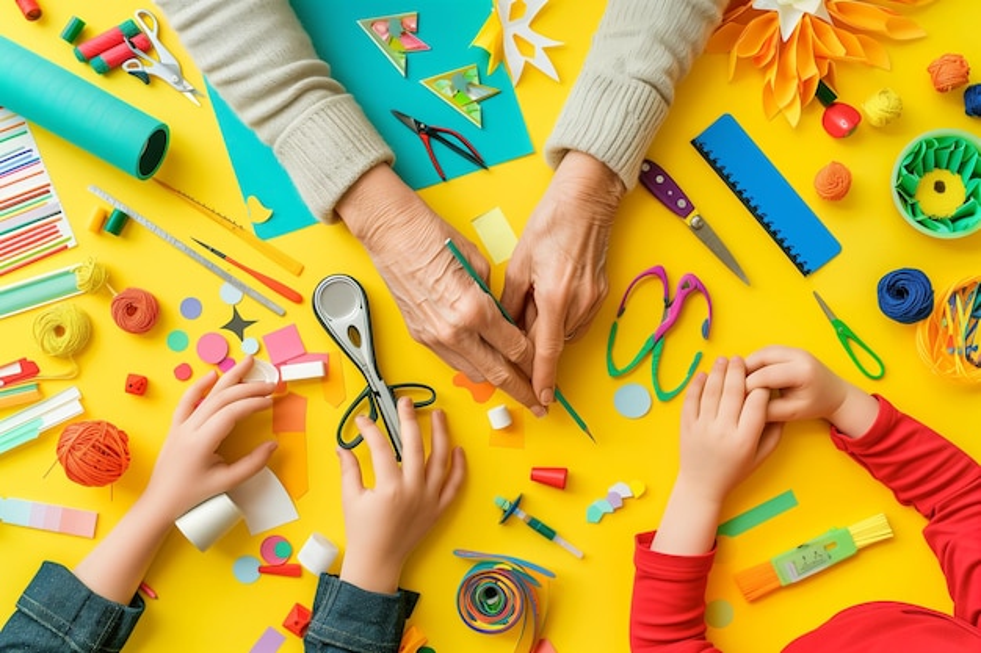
1. Does a 2 inches opening suffice to grasp the pink-handled scissors near 660,329 across its width?
A) Yes B) No
B)
2. Length of the silver scissors near 361,351?
A) 6.2 inches B) 13.5 inches
A)
3. how long the purple-handled craft knife near 687,212 is?
A) 8.9 inches B) 5.1 inches
B)
4. I'd like to know the width of the blue ruler near 767,194.
A) 1.5 inches B) 2.8 inches
A)
5. Compute the depth of the purple-handled craft knife near 687,212 in camera coordinates.
A) 17.0 inches B) 42.2 inches C) 66.4 inches D) 26.8 inches
B)
